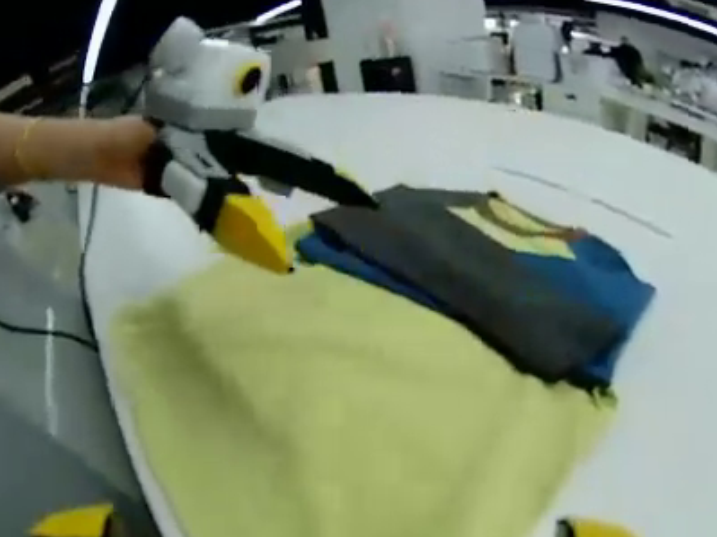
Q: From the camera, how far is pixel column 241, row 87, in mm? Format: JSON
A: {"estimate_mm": 232}
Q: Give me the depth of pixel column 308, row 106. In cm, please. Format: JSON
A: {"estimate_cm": 126.2}
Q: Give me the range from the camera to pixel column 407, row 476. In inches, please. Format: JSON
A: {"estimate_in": 6.7}
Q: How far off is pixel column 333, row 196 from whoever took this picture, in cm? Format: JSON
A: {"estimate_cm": 28.0}
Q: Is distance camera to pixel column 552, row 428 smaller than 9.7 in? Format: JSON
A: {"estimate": true}
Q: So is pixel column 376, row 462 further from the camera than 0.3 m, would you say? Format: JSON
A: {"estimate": false}
